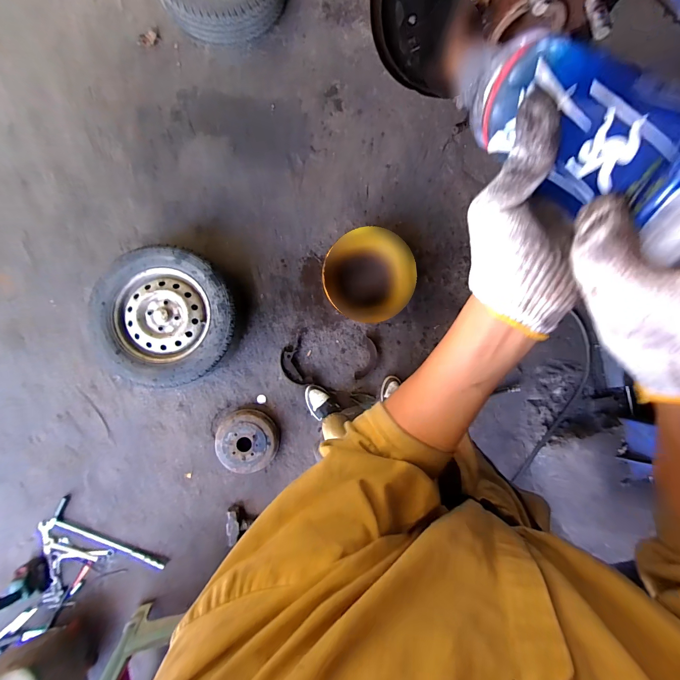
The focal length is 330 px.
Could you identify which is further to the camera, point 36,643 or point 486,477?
point 36,643

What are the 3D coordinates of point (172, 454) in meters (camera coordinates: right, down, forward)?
(-0.702, 0.482, 1.392)

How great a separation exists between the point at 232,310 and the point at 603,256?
1242 mm

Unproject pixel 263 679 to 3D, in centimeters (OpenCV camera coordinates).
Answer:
(-3.6, 15.9, 15.6)

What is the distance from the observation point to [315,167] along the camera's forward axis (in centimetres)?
148.2

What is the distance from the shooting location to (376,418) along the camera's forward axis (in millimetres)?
327

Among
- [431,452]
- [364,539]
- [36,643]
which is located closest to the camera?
[364,539]

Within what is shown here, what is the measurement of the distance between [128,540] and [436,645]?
1.56 metres

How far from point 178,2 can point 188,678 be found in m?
1.95

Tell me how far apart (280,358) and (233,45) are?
1.38 m

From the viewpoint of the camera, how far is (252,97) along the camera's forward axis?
5.118ft

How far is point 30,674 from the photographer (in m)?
1.05

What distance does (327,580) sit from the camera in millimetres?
204

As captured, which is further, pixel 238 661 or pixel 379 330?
pixel 379 330

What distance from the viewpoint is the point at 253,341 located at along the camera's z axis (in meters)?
1.44

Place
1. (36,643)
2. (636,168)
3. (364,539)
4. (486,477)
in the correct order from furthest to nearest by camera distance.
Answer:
(36,643) → (486,477) → (364,539) → (636,168)

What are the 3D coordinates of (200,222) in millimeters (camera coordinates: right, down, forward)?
(-612, -517, 1456)

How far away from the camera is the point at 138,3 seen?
1.41m

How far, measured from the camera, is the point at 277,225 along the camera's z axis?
4.830 feet

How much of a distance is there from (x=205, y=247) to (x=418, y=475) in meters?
1.43

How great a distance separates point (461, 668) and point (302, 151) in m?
1.67

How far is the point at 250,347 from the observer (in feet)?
4.73

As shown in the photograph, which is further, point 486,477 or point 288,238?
point 288,238
